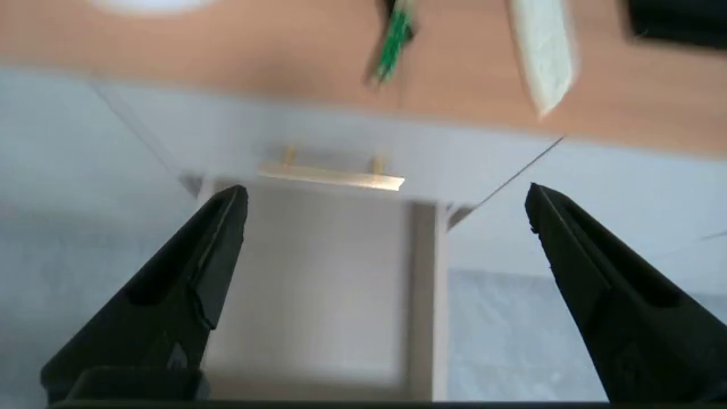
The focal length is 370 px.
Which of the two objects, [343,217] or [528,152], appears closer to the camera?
[528,152]

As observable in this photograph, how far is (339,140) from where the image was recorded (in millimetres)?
334

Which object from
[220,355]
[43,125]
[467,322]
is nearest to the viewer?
[43,125]

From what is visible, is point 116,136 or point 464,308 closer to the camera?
point 116,136

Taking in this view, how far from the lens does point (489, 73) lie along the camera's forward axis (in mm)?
320

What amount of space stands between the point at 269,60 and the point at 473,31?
185mm

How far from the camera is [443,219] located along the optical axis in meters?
0.54

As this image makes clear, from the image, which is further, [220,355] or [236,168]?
[220,355]

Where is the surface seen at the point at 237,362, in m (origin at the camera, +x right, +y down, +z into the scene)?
(-0.201, 0.258, 0.596)

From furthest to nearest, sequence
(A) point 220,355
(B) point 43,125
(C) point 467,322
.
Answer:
(C) point 467,322, (A) point 220,355, (B) point 43,125

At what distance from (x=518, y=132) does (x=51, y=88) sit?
36.8 centimetres

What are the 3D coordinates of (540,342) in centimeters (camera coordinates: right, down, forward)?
(48.9, 38.3, 101.6)

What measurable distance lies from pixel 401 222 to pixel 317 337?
0.827ft

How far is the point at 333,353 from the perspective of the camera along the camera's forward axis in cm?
61.9

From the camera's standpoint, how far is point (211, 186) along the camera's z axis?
46.0 centimetres

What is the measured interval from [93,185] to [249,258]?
25.3cm

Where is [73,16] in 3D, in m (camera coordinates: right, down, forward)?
(-0.227, -0.147, 0.288)

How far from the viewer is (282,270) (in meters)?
0.65

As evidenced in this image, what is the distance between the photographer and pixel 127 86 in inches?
10.85

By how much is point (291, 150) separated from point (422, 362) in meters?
0.39

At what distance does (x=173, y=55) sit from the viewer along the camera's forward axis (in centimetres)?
28.7

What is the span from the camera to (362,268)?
0.66 meters

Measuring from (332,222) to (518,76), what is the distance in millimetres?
427
